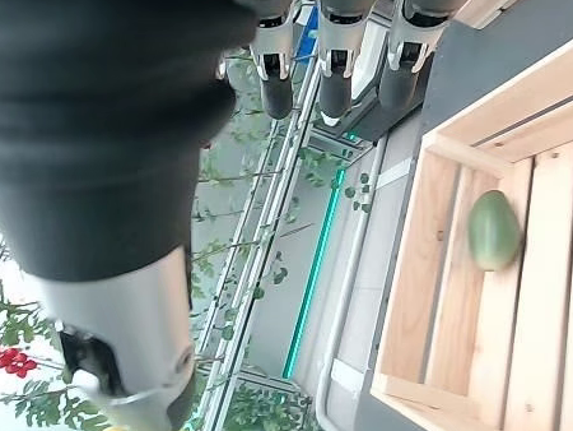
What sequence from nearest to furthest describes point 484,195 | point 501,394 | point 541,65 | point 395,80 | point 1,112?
point 1,112, point 395,80, point 541,65, point 501,394, point 484,195

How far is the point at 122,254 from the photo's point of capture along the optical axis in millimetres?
62

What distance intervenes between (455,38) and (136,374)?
89.1 centimetres

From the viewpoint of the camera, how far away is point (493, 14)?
27.30 inches

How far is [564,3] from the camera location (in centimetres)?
54.7

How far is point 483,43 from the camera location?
704 mm

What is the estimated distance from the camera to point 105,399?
75mm

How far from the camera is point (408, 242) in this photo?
50.8 cm

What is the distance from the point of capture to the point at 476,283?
0.51 metres

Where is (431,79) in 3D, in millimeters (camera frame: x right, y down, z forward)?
(299, -282, 836)

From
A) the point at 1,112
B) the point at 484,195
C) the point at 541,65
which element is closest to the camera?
the point at 1,112

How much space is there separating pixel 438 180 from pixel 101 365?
528mm

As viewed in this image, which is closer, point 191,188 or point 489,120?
point 191,188

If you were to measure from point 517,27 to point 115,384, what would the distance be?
752 millimetres

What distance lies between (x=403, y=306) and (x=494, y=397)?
5.11 inches

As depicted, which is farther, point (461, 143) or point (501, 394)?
point (461, 143)

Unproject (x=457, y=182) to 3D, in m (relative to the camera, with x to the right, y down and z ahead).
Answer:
(0.230, -0.044, 0.545)

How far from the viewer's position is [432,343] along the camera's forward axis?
49.2 centimetres

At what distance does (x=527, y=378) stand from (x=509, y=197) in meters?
0.22

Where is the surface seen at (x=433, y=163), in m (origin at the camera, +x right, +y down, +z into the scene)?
(0.197, -0.070, 0.542)

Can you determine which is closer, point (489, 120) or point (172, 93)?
point (172, 93)

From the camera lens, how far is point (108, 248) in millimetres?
60
